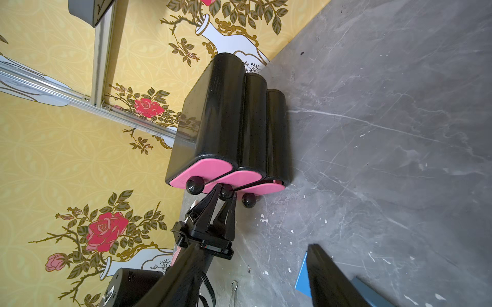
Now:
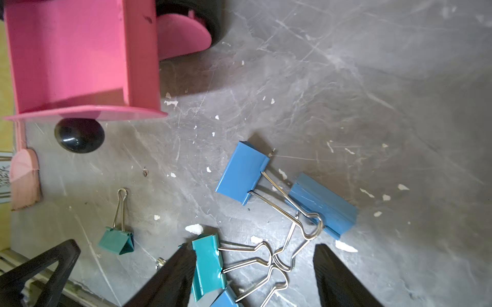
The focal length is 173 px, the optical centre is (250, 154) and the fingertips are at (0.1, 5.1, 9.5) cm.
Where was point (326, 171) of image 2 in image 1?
[373, 277]
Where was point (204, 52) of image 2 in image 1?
[281, 191]
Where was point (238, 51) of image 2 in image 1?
[300, 189]
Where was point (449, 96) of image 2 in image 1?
[446, 221]
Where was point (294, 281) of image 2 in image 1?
out of view
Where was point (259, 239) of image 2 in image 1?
out of view
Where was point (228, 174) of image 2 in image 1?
[301, 275]
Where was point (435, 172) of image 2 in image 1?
[462, 284]
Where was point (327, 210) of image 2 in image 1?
out of view
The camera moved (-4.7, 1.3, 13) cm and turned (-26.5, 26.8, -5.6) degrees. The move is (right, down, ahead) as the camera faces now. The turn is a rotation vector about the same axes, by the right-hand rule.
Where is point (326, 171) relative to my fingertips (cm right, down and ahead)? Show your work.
In image 1: (373, 277)
Lens distortion: small
Without the rotation = (373, 277) rotated by (26.5, -26.8, 5.6) degrees = (260, 175)
Shift in x = 260 − 326 = -66 px
Pixels from centre = 260 − 250 = 10 px
Depth = (focal length × move right − pixels from centre × move ahead) ÷ shift = (173 × (-4.7) − 10 × 13) ÷ (-66) = (-813.1 − 130) ÷ (-66) = -943.1 ÷ (-66) = 14.3 cm
Right of the camera = (x − centre x) × depth ÷ focal length = (326 − 250) × 14.3 ÷ 173 = 6.3 cm
Down from the camera = (y − centre y) × depth ÷ focal length = (171 − 154) × 14.3 ÷ 173 = 1.4 cm
Offset = (right, down, depth) − fingertips = (6.3, 1.4, 14.3) − (0.1, 5.1, 9.5) = (6.2, -3.7, 4.8) cm
Between the fingers? no
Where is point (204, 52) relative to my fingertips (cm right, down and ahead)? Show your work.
In image 1: (281, 191)
Lens distortion: small, but non-square pixels can throw off triangulation
Estimated depth ≈ 20.2 cm
Right of the camera ≈ -5.5 cm
Down from the camera ≈ -11.1 cm
Offset = (right, down, depth) − fingertips = (-5.5, -11.1, 20.2) − (0.1, 5.1, 9.5) = (-5.6, -16.2, 10.7) cm
Between the fingers? no
